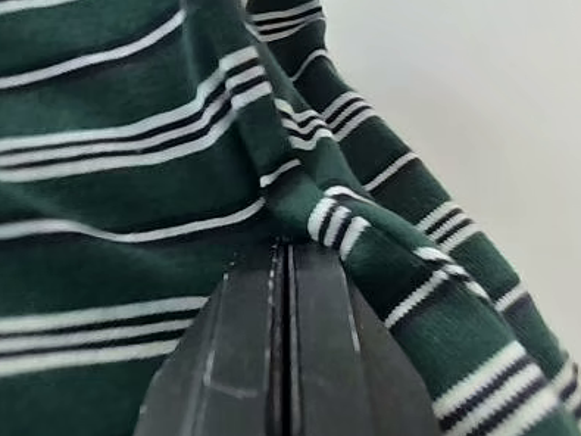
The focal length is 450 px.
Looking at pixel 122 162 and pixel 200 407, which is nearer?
pixel 200 407

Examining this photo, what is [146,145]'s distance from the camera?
3.68 inches

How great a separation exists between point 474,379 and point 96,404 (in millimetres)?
66

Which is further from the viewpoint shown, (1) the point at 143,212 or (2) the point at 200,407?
(1) the point at 143,212

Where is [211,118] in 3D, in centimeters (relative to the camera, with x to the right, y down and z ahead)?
(-1.7, -2.1, 9.4)

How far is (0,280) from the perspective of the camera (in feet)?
0.253

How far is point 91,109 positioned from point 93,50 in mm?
14

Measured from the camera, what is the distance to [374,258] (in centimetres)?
8.2

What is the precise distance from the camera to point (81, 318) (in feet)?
0.262

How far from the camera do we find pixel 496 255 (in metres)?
0.097

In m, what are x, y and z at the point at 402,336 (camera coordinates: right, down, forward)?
(0.020, 0.022, 0.081)

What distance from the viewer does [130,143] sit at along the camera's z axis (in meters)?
0.094

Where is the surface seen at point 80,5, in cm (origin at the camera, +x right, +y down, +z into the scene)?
(-4.8, -4.8, 10.3)

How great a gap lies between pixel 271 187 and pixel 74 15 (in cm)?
6.1

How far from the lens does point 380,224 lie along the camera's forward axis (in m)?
0.083

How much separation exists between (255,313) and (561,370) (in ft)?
0.205

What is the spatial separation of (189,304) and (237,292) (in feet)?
0.070

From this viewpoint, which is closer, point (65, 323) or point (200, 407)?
point (200, 407)

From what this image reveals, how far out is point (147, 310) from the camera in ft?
0.279

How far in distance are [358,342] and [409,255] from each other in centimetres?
2.5

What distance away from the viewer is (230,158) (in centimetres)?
9.2
